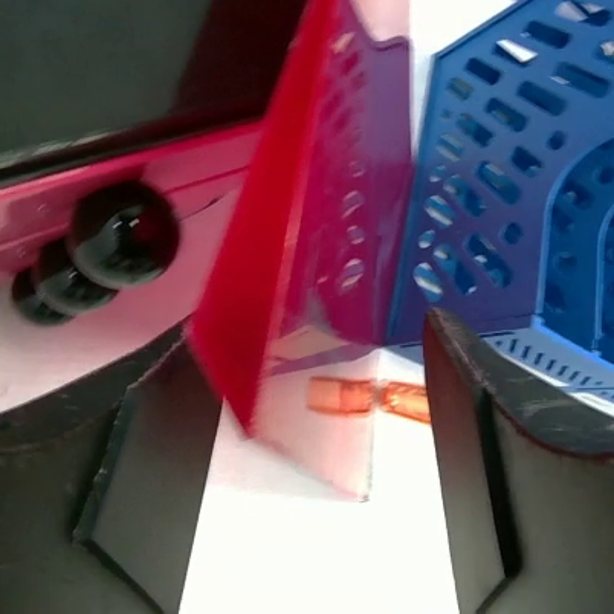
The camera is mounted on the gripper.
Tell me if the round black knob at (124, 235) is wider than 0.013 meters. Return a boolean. true
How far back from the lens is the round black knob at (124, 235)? 0.16 meters
